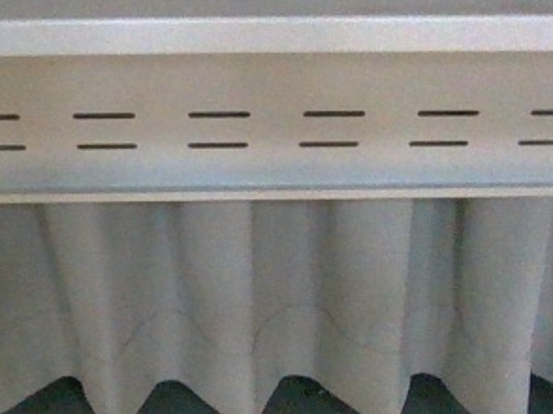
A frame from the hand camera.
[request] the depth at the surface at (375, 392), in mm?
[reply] 778
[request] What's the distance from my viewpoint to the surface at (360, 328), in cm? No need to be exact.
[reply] 78
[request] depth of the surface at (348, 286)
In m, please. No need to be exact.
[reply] 0.76
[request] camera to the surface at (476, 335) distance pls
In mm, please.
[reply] 796
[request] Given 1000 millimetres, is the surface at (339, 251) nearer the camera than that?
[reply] yes
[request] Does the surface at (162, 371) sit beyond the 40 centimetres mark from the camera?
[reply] yes
